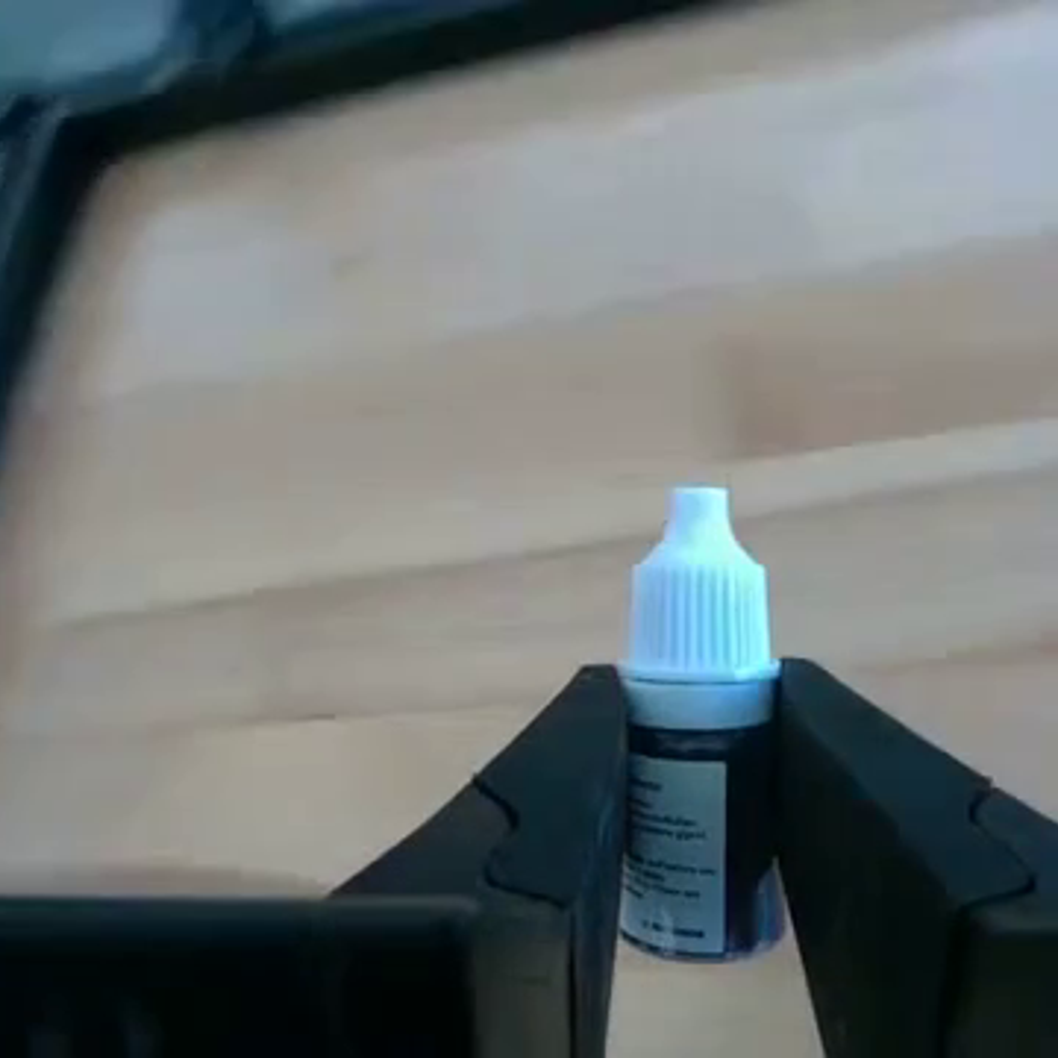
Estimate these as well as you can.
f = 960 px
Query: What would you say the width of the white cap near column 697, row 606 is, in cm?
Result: 1.4
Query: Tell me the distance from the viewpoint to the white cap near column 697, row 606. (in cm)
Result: 9.6
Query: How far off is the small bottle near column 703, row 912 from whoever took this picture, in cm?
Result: 9.3
